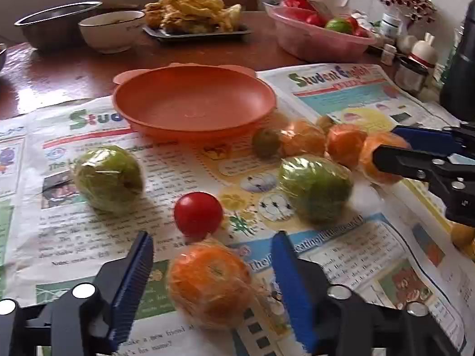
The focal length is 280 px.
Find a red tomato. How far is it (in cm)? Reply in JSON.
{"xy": [198, 213], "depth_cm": 16.0}
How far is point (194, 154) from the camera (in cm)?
22.9
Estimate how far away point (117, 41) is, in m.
0.394
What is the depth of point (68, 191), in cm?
19.0
